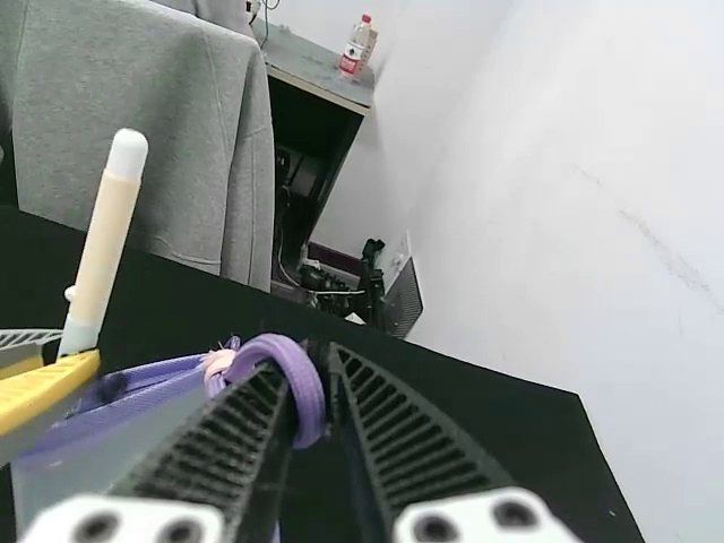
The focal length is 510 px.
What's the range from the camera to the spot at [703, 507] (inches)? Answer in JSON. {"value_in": 21.1}
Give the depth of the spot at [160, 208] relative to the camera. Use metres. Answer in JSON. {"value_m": 0.794}
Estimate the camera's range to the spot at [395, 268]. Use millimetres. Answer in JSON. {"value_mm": 1776}
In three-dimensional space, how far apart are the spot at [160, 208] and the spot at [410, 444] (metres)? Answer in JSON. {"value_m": 0.774}
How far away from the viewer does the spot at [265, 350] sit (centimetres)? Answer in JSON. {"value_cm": 13.0}
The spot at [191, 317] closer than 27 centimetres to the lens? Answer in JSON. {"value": false}
